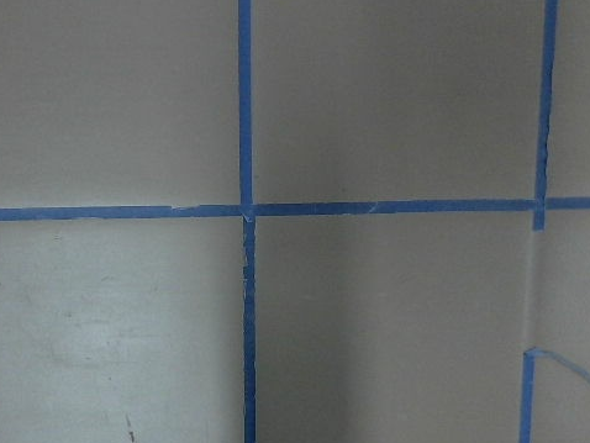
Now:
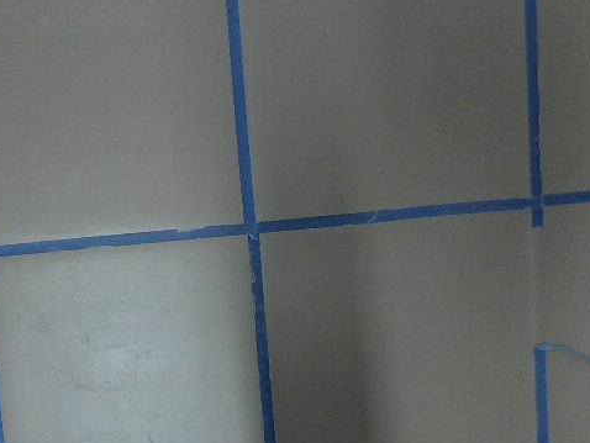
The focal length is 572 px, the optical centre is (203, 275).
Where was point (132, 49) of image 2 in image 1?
[136, 13]
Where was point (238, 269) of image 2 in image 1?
[231, 252]
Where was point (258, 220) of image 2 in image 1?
[255, 202]
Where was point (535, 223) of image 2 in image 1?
[536, 226]
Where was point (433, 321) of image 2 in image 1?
[425, 319]
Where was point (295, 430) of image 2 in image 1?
[276, 419]
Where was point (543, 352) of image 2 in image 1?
[533, 357]
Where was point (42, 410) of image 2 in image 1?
[18, 382]
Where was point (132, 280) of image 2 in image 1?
[120, 255]
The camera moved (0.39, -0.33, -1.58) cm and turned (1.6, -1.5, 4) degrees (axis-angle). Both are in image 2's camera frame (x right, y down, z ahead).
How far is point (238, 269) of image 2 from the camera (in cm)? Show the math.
Match in image 1: (231, 252)
Lens distortion: small
With the camera's turn undone = (231, 252) rotated by (-1.6, 1.5, -4) degrees = (245, 266)
Disparity in x = 245 − 238 = 7 px, too small to triangulate
Depth by eye ≈ 49.2 cm
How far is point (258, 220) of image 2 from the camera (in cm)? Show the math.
Match in image 1: (255, 202)
Lens distortion: small
With the camera's turn undone = (255, 202) rotated by (-1.6, 1.5, -4) degrees = (265, 214)
Disparity in x = 265 − 258 = 7 px, too small to triangulate
Depth by eye ≈ 48.8 cm
